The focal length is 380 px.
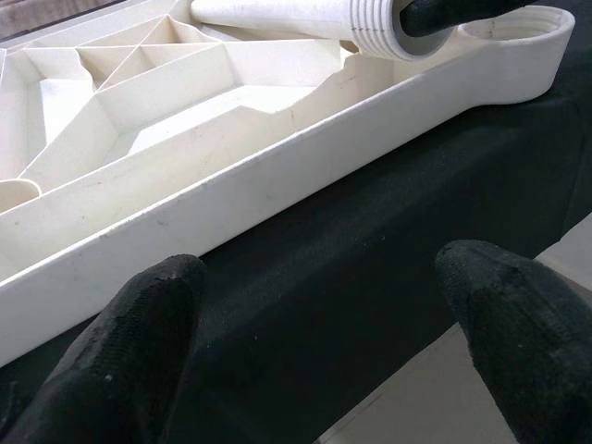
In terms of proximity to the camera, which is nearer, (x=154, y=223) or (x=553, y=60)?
(x=154, y=223)

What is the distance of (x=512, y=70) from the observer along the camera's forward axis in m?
0.206

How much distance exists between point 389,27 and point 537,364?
6.02 inches

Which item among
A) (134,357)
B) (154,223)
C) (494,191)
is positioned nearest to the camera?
(134,357)

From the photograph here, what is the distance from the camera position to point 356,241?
181 millimetres

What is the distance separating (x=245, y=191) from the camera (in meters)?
0.165

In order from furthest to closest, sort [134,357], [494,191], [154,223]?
[494,191] → [154,223] → [134,357]

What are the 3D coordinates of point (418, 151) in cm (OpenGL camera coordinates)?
(6.6, 3.9, -20.7)

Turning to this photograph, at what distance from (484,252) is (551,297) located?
0.067 ft

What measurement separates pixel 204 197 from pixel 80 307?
71 millimetres

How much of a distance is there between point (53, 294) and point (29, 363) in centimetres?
3.4

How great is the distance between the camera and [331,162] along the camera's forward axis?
181 millimetres

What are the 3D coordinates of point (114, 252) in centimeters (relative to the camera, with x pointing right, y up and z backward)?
(-7.2, -1.2, -14.7)

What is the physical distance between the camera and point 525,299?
69mm

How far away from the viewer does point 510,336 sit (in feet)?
0.229

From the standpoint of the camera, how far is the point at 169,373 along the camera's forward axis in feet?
0.240

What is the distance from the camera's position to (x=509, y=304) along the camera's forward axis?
0.071 m

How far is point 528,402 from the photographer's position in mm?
66

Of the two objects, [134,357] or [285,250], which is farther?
[285,250]

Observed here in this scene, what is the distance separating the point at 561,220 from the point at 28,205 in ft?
1.038

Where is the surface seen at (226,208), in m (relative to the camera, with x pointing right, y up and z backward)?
(-0.032, 0.006, -0.166)
